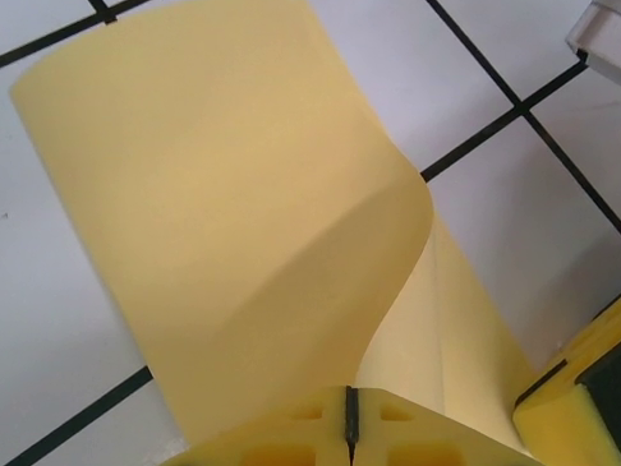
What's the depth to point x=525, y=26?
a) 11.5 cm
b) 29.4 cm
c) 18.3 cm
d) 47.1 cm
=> c)
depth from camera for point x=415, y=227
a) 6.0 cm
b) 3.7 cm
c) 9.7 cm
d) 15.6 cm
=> d)
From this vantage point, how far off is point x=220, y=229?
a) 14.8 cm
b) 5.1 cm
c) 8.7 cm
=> a)
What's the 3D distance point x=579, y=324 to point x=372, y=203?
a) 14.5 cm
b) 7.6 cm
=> b)
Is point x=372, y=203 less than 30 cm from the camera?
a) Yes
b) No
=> a)
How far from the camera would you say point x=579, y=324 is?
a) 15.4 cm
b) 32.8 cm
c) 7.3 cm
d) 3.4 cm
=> a)
